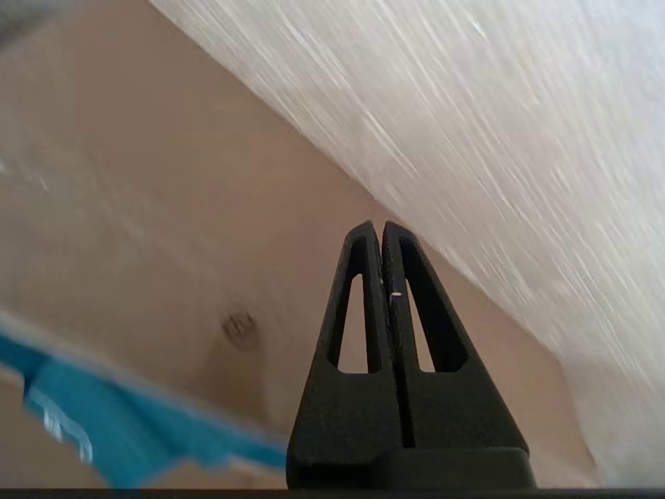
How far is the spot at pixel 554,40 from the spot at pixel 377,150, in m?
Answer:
0.079 m
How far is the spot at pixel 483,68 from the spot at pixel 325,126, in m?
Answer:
0.067 m
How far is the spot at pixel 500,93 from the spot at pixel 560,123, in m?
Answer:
0.030 m
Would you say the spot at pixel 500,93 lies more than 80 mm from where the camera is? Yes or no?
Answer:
Yes
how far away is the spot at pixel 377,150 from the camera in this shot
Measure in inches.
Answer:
7.8 in
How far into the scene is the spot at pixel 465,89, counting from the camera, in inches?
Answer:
6.9 in
